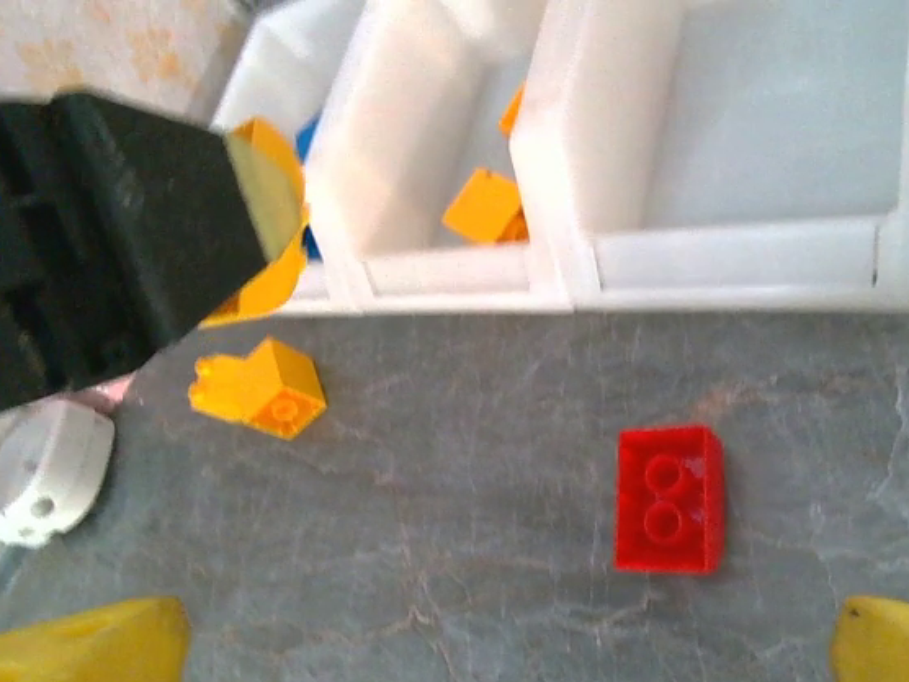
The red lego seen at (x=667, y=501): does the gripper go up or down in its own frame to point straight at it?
Down.
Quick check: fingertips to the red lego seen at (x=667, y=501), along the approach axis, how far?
10.8 cm.
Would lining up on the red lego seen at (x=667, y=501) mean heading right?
Yes
